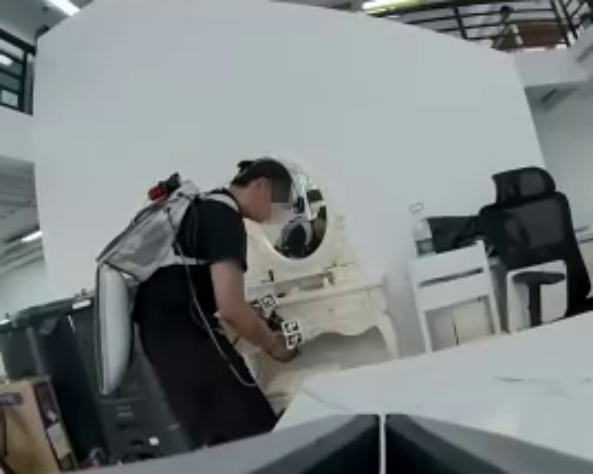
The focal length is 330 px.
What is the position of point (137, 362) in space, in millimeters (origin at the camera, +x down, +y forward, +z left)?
(601, 1584, 800)

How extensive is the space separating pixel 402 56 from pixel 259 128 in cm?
104.4

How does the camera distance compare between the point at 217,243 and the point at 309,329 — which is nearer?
the point at 217,243

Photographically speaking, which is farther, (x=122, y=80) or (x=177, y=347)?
(x=122, y=80)

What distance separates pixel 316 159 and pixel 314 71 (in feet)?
1.967

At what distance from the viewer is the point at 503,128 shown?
70.42 inches

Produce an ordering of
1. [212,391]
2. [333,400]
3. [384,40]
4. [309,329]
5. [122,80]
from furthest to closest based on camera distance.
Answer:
[122,80]
[384,40]
[309,329]
[212,391]
[333,400]

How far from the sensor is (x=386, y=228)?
1934 mm

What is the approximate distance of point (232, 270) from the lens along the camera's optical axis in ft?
3.499

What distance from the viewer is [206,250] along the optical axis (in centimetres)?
108.8

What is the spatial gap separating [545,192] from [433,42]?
4.324ft

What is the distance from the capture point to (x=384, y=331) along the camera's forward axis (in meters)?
1.556

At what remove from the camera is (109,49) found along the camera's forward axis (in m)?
2.457

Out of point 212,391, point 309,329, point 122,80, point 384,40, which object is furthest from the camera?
point 122,80

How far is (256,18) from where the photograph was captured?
7.149 feet

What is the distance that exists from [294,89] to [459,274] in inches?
61.07

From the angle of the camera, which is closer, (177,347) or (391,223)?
(177,347)

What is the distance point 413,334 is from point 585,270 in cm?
105.1

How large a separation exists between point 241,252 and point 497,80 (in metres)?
1.961

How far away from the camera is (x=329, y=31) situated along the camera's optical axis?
6.758 feet

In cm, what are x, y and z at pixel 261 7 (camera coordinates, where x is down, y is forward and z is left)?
(-162.9, 218.2, 32.0)

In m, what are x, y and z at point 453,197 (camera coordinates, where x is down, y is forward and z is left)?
(-0.250, 1.849, -0.936)

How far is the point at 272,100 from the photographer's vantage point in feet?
6.924
